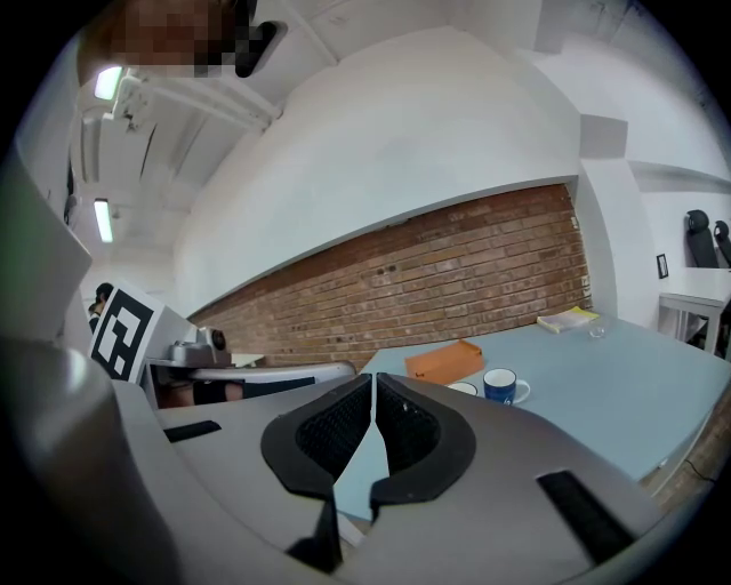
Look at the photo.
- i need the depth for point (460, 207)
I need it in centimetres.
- approximately 76.2 centimetres
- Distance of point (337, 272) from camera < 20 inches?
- nope
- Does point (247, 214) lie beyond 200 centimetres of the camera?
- nope
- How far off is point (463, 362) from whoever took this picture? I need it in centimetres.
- approximately 49.2 centimetres
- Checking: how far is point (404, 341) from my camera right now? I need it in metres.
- approximately 0.929 metres
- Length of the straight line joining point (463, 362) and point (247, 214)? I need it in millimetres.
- approximately 1733 millimetres
